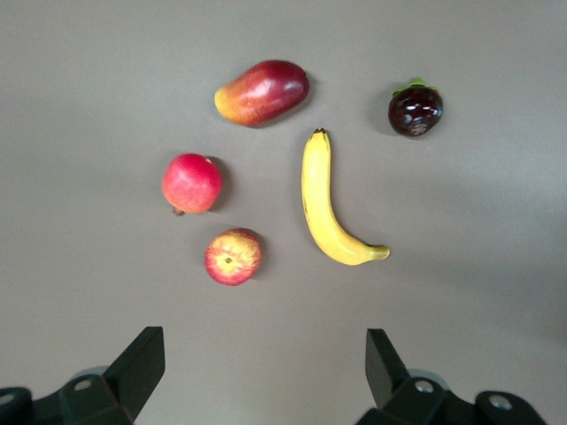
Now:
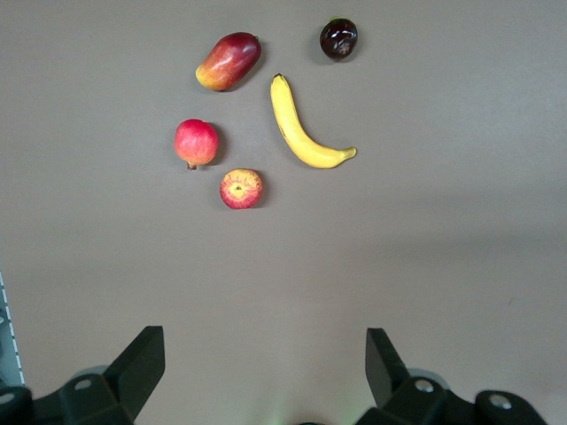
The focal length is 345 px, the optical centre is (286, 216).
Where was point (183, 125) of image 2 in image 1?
[181, 161]
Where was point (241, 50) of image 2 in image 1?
[281, 86]
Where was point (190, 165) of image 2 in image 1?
[177, 210]
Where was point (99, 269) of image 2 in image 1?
[43, 284]
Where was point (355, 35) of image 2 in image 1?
[439, 114]
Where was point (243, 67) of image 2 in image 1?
[277, 109]
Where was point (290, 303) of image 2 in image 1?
[254, 394]
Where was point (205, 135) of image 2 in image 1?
[205, 183]
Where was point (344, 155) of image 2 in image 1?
[372, 255]
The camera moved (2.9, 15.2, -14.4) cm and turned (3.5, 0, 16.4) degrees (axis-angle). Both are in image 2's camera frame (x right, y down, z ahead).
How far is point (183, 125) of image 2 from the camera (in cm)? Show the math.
In image 1: (181, 161)
Lens distortion: small
Without the rotation = (181, 161) rotated by (-3.5, 0, -16.4) degrees = (173, 214)
Disparity in y = 214 - 125 = 89 px
Pixels from centre = 214 - 216 = -2 px
Depth = (focal length * move down - pixels from centre * move ahead) / disparity = (345 * 15.2 - (-2) * (-14.4)) / 89 = (5244 - 28.8) / 89 = 5215.2 / 89 = 58.6 cm
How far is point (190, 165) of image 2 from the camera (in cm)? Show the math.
In image 1: (177, 210)
Lens distortion: small
Without the rotation = (177, 210) rotated by (-3.5, 0, -16.4) degrees = (182, 262)
Disparity in y = 262 - 165 = 97 px
Pixels from centre = 262 - 216 = 46 px
Depth = (focal length * move down - pixels from centre * move ahead) / disparity = (345 * 15.2 - 46 * (-14.4)) / 97 = (5244 - (-662.4)) / 97 = 5906.4 / 97 = 60.9 cm
